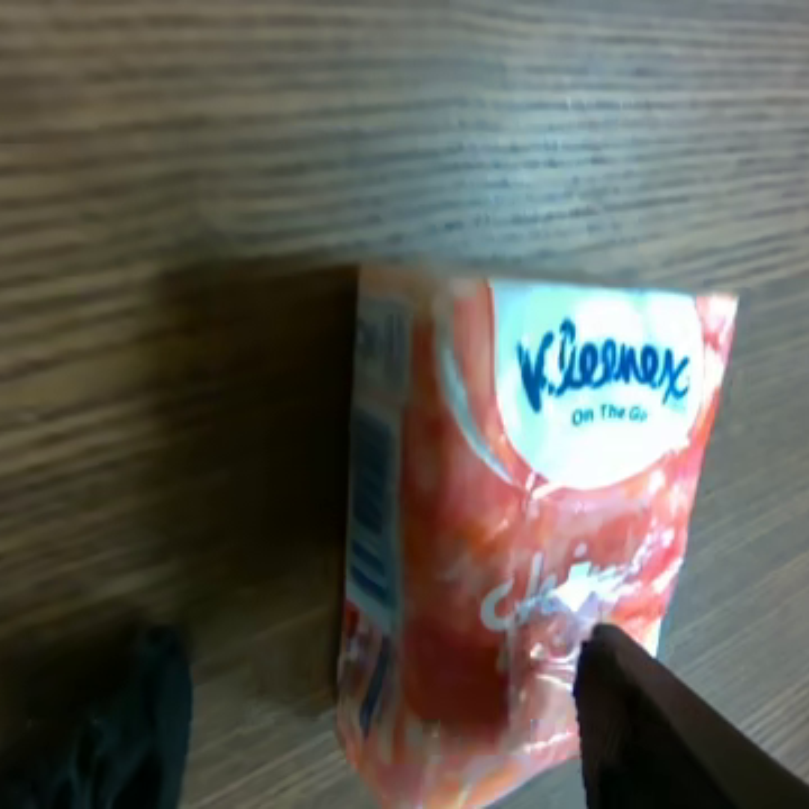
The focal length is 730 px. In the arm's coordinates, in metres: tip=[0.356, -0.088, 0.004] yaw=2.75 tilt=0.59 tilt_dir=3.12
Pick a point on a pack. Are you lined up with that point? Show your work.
Pack: pixel (533, 565)
Going straight down, the gripper lands at: (380, 664)
Gap right in the picture ≈ 0.017 m
Gap up in the picture ≈ 0.014 m
Picture right, in the arm's axes = (cos(yaw), sin(yaw)) = (cos(2.75), sin(2.75)) = (-0.924, 0.382)
Picture up, in the arm's axes = (-sin(yaw), cos(yaw)) = (-0.382, -0.924)
Move = gap right * picture right + gap up * picture up = 0.017 * (-0.924, 0.382) + 0.014 * (-0.382, -0.924) = (-0.021, -0.006) m
Target = tip + move = (0.356, -0.088) + (-0.021, -0.006) = (0.335, -0.094) m
Distance to move = sqrt((-0.021)^2 + (-0.006)^2) = 0.022 m
Lined up (within 0.02 m)? 0.022 >= 0.02, so no
